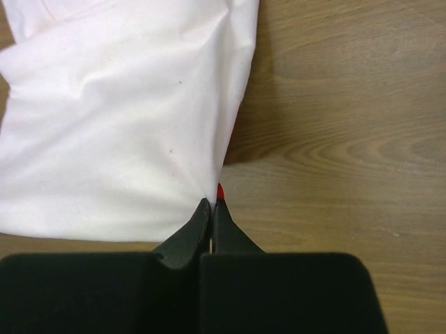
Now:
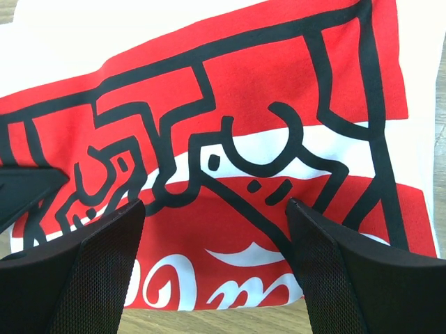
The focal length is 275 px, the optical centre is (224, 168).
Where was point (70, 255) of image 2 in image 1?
on the gripper
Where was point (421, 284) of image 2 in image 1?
on the gripper
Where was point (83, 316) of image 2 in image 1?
on the gripper
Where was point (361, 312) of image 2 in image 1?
on the gripper
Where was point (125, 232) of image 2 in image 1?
on the gripper
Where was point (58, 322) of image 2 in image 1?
on the gripper
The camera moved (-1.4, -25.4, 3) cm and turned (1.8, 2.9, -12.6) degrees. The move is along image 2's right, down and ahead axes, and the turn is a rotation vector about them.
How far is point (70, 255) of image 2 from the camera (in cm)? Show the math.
Match in image 1: it moves with the camera, so can't triangulate
Depth by eye ≈ 8.2 cm
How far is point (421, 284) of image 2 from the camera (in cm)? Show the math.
Match in image 1: it moves with the camera, so can't triangulate
Depth by eye ≈ 4.9 cm
